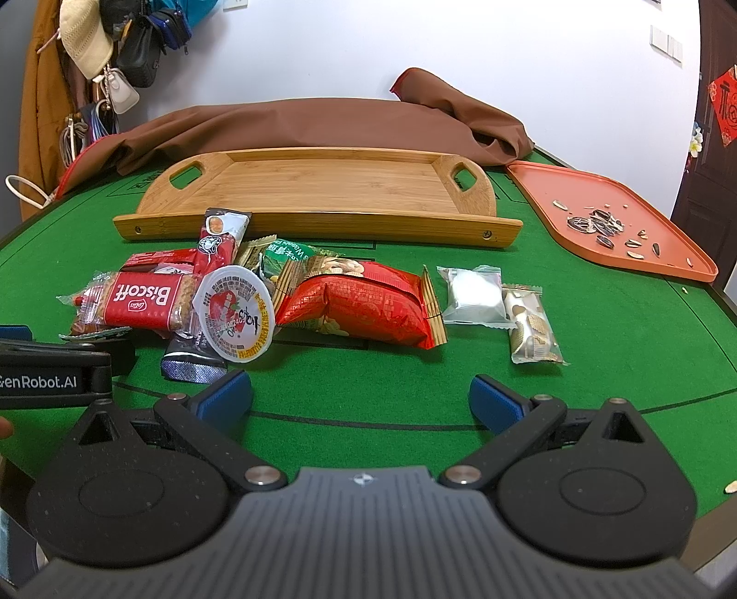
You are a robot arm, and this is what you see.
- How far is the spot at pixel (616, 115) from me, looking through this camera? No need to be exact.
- 82 cm.
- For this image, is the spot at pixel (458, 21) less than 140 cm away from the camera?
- yes
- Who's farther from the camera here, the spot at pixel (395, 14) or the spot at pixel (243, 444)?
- It's the spot at pixel (395, 14).
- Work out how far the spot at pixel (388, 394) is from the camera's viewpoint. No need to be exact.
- Somewhere near 16 cm.
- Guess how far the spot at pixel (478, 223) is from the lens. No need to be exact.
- It's about 27 cm away.
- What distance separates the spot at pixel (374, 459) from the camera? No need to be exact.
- Estimated at 13 cm.
